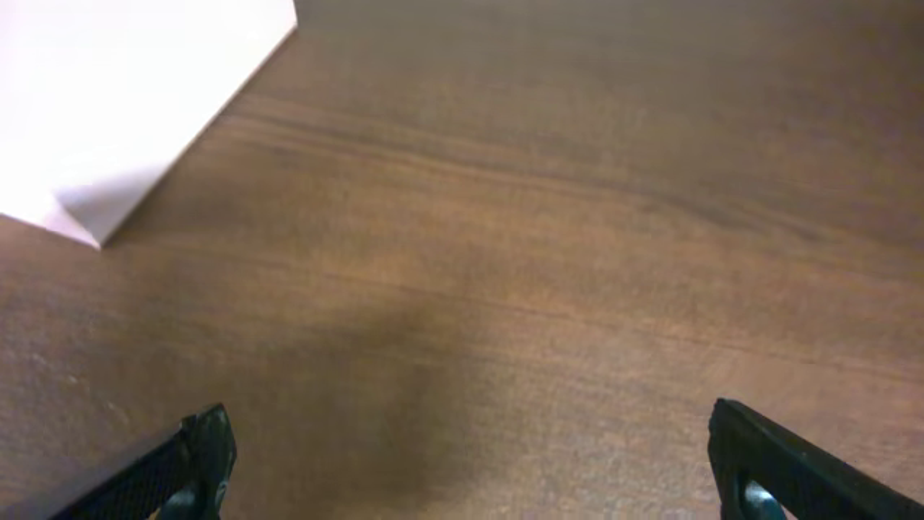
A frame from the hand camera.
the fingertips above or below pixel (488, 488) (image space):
above
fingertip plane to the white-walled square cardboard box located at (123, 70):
13 centimetres
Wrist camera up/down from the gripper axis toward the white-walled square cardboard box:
up
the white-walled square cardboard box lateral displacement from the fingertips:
left: 14 centimetres
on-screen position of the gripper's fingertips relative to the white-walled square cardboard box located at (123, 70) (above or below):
below
